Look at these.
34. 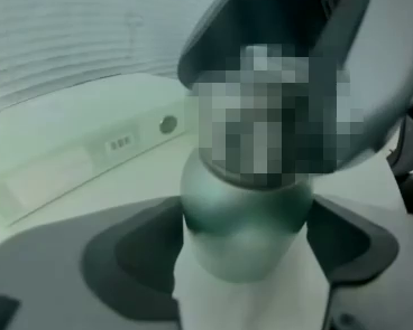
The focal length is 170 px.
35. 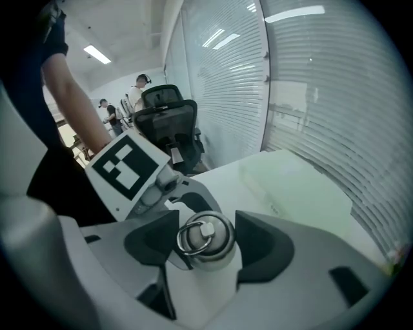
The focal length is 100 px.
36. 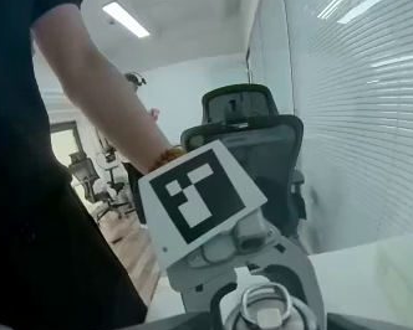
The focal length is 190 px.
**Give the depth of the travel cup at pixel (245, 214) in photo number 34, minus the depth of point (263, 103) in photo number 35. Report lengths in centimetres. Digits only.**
-30.4

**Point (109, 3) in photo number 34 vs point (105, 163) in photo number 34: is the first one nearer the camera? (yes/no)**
no

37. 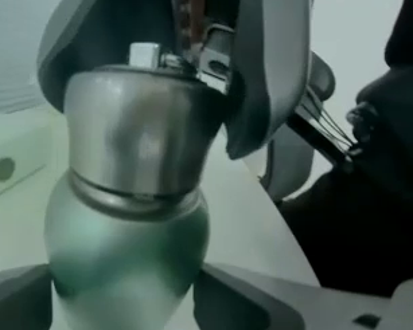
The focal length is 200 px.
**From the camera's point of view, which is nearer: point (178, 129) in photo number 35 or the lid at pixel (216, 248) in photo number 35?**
lid at pixel (216, 248) in photo number 35

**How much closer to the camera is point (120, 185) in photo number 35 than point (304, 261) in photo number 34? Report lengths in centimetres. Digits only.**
4.3

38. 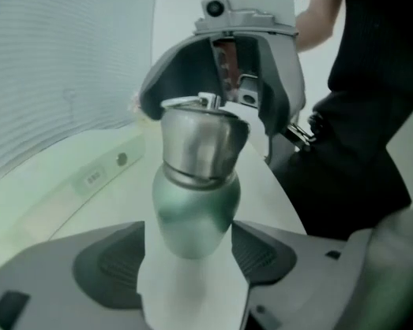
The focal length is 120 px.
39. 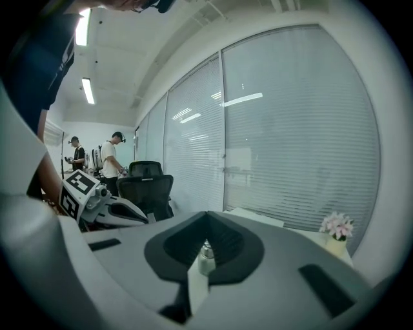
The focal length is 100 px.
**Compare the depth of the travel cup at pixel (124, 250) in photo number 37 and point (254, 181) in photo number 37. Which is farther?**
point (254, 181) in photo number 37

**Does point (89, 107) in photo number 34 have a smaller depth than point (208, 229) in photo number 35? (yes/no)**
no

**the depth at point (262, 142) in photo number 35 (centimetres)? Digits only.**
45.3

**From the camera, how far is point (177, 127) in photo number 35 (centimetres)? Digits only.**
73.7

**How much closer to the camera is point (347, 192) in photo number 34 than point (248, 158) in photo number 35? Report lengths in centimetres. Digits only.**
24.8

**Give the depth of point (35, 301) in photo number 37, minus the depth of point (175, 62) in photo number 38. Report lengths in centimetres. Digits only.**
-2.7

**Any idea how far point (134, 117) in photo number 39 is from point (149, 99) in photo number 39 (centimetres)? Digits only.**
179.5

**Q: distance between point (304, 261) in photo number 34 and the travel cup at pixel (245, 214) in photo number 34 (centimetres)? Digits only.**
11.1

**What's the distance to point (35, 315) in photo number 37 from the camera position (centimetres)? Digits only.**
4.5

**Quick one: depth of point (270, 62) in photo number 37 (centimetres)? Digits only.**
4.8

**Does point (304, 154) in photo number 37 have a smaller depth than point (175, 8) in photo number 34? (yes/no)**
no

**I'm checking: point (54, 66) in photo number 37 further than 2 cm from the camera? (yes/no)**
yes

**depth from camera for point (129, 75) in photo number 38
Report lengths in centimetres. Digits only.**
44.4

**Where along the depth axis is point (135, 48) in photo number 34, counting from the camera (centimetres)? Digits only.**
36.5

